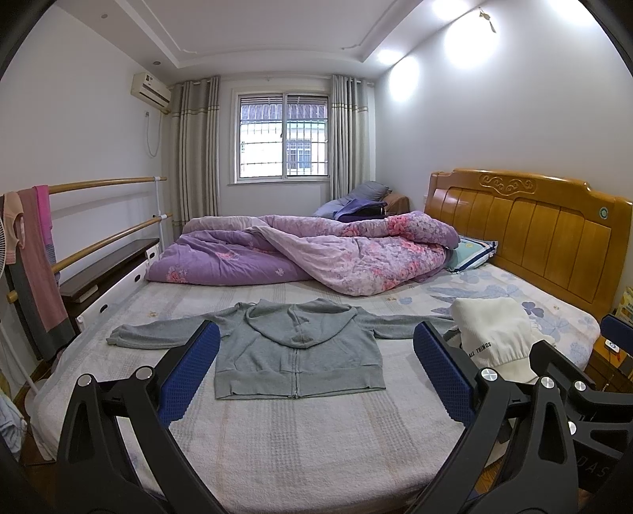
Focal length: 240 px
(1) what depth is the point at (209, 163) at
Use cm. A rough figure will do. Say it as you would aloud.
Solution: Two hundred ninety centimetres.
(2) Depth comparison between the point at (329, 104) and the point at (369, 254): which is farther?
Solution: The point at (329, 104).
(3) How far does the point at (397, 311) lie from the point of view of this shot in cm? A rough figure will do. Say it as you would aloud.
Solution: Eighty-five centimetres.
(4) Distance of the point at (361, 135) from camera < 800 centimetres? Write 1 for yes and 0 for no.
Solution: 1
